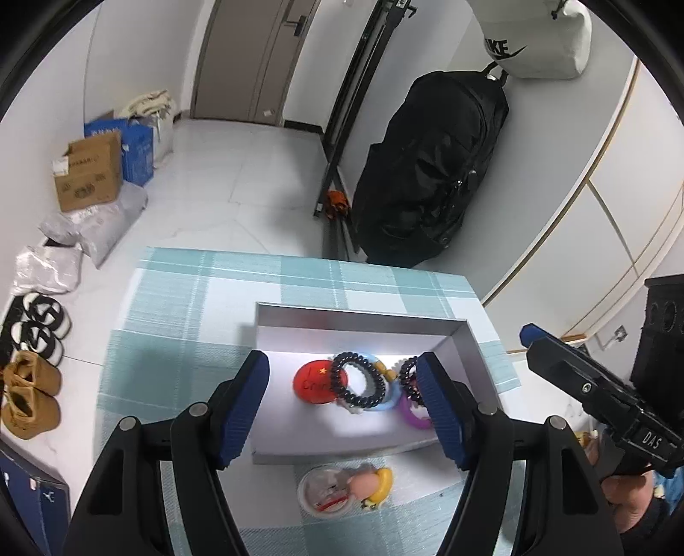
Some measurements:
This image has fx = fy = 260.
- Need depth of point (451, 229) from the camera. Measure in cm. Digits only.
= 46.1
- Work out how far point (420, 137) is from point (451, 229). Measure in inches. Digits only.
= 7.2
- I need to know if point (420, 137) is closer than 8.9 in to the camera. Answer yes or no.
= no
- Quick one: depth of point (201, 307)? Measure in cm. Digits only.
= 21.5
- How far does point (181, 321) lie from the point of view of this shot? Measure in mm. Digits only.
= 199
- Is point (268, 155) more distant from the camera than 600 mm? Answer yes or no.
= yes
